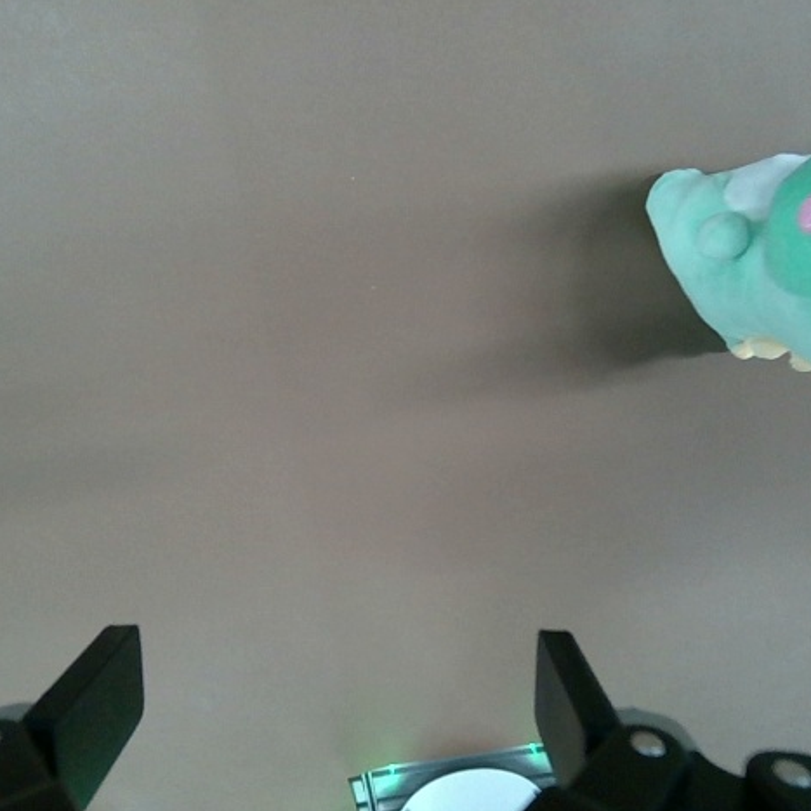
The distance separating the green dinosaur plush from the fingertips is 26.8 centimetres.
